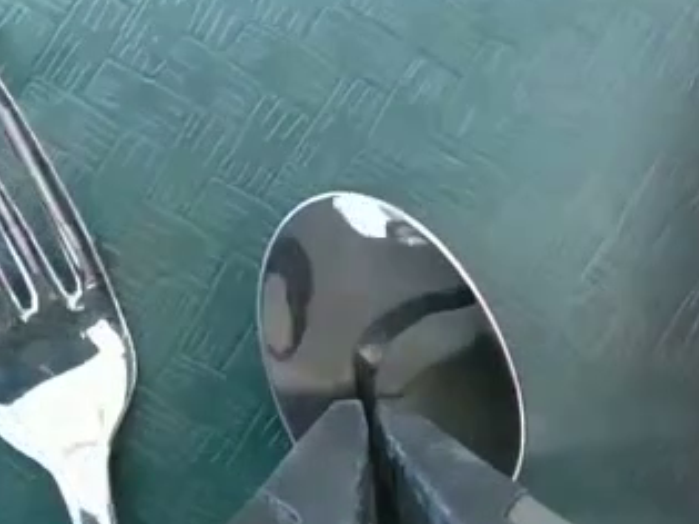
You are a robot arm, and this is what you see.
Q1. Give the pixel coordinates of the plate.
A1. I don't see a plate.

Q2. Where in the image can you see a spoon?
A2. (398, 323)

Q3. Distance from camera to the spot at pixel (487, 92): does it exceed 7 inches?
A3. No.

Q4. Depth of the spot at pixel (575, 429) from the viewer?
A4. The camera is 4.8 inches from the spot at pixel (575, 429).

